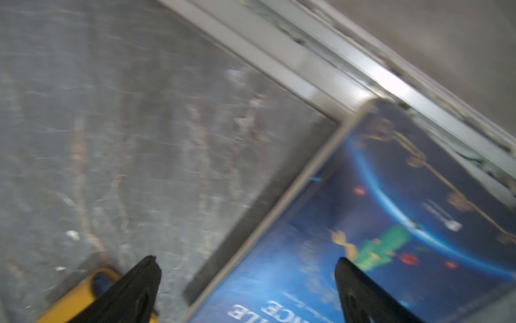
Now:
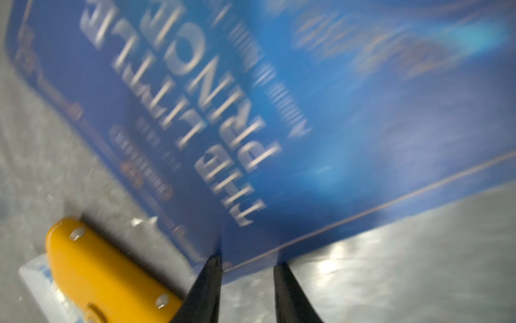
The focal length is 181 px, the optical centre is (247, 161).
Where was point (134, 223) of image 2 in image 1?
[58, 268]
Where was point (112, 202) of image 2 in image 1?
[41, 253]
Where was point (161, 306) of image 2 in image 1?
out of view
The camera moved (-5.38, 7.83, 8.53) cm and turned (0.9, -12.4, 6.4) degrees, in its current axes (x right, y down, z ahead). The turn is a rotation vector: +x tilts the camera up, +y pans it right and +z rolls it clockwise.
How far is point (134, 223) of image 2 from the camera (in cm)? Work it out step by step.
In image 1: (58, 268)
Lens distortion: small, but non-square pixels can throw off triangulation
Estimated depth ≈ 12.0 cm
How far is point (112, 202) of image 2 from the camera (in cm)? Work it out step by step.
In image 1: (41, 253)
Lens distortion: small, but non-square pixels can throw off triangulation
Estimated depth ≈ 12.1 cm
